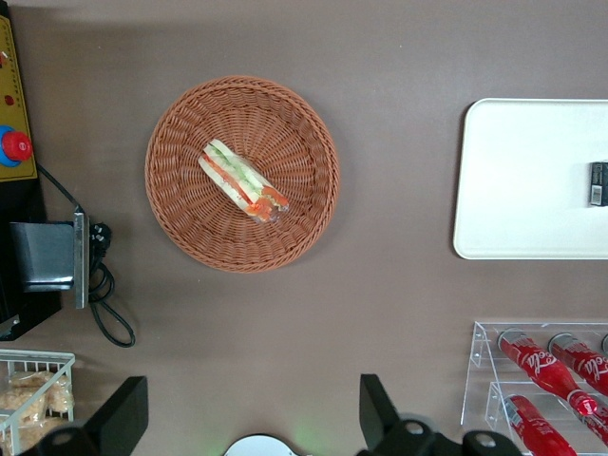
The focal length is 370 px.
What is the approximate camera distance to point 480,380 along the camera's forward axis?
2.300ft

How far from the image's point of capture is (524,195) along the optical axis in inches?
24.39

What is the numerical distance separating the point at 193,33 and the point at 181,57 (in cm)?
3.9

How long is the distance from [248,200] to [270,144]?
13.0 centimetres

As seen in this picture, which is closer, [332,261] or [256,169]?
[256,169]

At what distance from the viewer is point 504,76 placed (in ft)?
1.895

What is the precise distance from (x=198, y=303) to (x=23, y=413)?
12.96 inches

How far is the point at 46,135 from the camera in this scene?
23.13 inches

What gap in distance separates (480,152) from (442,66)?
5.89 inches

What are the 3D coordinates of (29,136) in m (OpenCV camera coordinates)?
(-0.427, -0.149, 0.565)

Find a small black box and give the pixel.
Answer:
[597,184]

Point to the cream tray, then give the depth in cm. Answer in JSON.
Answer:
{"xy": [522, 190], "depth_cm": 61.8}

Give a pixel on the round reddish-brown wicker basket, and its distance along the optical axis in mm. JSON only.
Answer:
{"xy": [181, 228], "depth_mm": 582}

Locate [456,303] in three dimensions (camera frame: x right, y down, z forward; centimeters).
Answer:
(27.1, 12.8, 66.5)

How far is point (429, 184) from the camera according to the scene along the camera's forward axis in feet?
2.018

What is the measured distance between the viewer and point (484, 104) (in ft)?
1.917

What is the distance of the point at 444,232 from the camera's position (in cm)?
63.4

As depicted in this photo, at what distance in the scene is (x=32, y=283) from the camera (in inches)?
22.31

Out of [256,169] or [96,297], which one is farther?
[96,297]

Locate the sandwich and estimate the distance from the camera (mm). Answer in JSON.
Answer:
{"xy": [242, 181], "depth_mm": 499}
